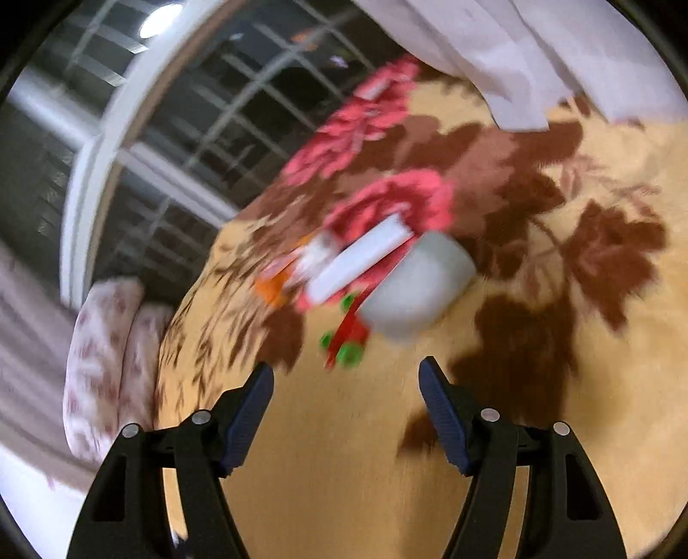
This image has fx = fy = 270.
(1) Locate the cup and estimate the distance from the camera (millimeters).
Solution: 413,288, 163 mm
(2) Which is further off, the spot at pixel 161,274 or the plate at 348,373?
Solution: not found
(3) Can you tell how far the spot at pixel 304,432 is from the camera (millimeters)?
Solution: 198
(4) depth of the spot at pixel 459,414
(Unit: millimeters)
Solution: 76
